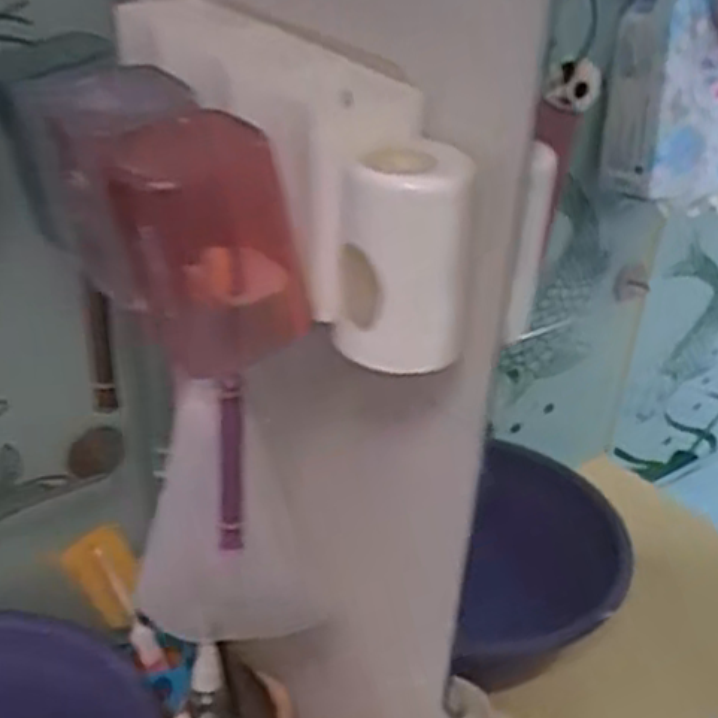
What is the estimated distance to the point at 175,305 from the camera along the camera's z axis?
0.49 meters

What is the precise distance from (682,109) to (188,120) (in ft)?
2.20

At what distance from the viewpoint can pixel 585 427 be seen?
132.6 cm

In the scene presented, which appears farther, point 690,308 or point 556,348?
point 690,308

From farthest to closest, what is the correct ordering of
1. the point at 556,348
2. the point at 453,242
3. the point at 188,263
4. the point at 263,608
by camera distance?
the point at 556,348, the point at 263,608, the point at 188,263, the point at 453,242

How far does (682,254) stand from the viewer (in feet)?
4.25

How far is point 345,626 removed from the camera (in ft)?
2.61

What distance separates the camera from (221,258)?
496mm

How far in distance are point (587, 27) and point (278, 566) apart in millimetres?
586

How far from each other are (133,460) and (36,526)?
3.74 inches

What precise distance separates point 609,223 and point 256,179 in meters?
0.72

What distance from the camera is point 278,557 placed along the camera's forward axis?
602 millimetres

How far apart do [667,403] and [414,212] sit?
112.7 centimetres

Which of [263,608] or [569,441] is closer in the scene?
[263,608]

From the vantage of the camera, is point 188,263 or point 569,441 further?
point 569,441

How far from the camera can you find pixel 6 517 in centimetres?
83.9

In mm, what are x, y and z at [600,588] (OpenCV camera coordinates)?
(215, 204, 890)

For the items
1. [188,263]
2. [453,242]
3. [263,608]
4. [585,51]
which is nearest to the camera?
[453,242]

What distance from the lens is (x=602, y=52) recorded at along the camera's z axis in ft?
3.23

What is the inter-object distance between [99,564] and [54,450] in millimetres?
101

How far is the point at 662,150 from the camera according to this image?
1.01 metres

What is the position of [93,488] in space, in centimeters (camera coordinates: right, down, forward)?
(-22.4, 11.0, 86.2)

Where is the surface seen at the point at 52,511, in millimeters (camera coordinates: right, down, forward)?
(-255, 127, 856)
